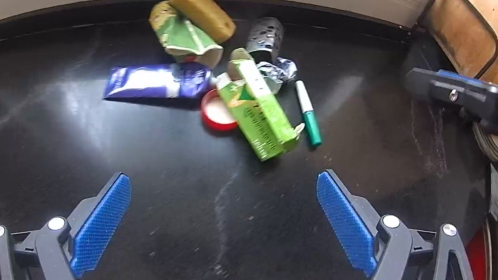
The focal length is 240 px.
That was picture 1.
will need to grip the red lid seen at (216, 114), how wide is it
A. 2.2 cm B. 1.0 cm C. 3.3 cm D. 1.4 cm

C. 3.3 cm

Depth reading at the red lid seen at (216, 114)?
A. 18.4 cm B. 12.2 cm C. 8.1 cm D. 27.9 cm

D. 27.9 cm

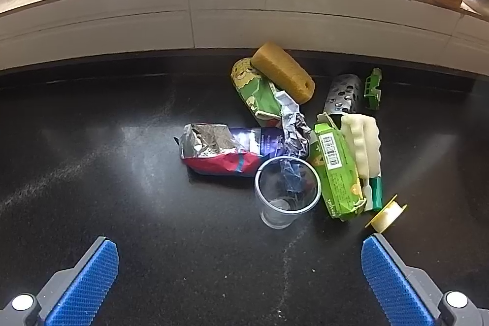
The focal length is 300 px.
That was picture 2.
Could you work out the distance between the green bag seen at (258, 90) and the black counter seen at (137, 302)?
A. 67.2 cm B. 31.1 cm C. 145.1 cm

B. 31.1 cm

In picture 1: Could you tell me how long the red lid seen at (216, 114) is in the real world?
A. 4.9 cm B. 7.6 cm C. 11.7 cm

A. 4.9 cm

